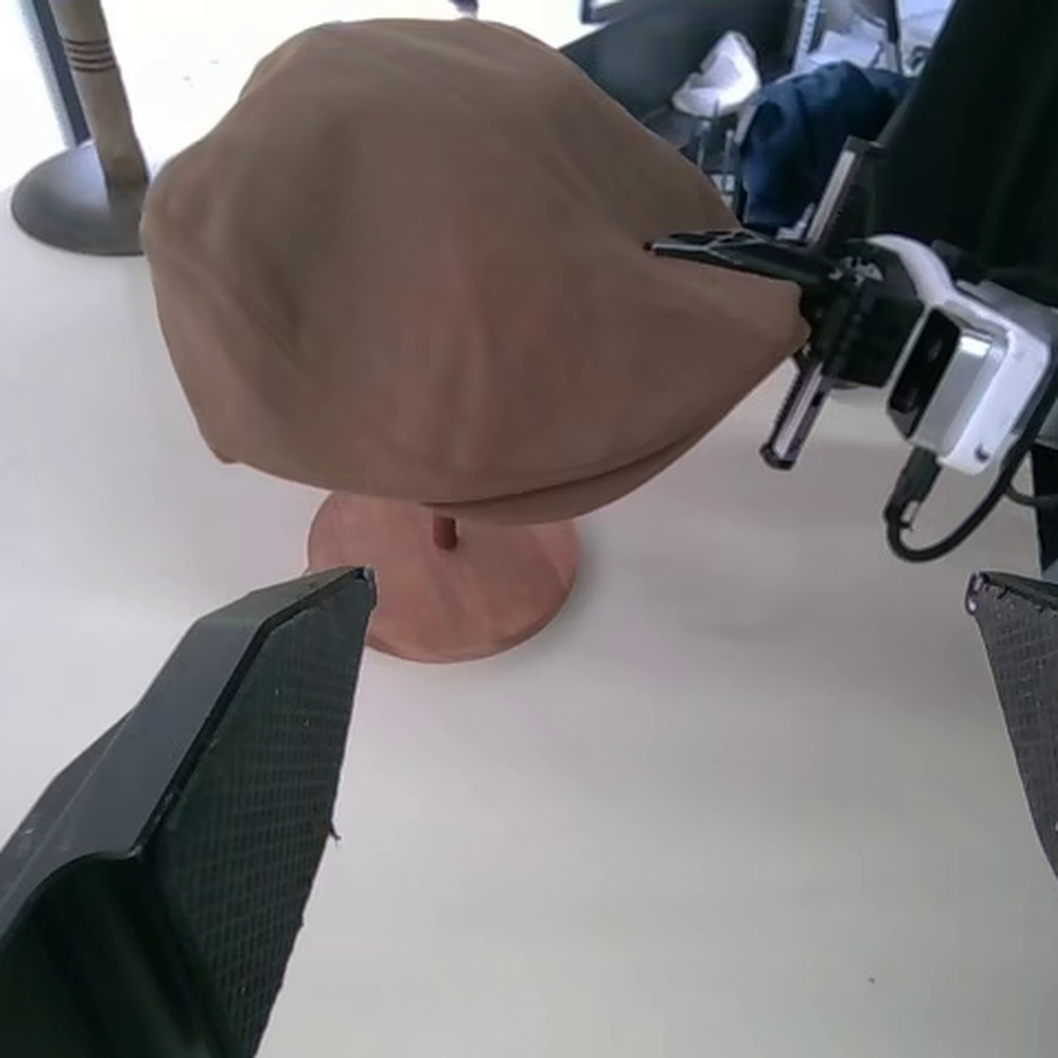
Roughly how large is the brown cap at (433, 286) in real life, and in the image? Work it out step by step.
Actual size ~ 17.7 cm
Endpoints: (247, 87), (626, 493)
Apparent size = sqrt((626 - 247)**2 + (493 - 87)**2) = 555 px
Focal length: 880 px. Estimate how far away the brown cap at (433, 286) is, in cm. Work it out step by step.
Distance from the camera = focal length * actual size / apparent size = 880 * 17.7 / 555 = 28.1 cm
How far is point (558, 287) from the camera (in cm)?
26.8
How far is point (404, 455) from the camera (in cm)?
27.0
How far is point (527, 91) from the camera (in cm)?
27.9
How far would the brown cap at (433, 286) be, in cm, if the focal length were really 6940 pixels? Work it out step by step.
Distance from the camera = focal length * actual size / apparent size = 6940 * 17.7 / 555 = 221.3 cm
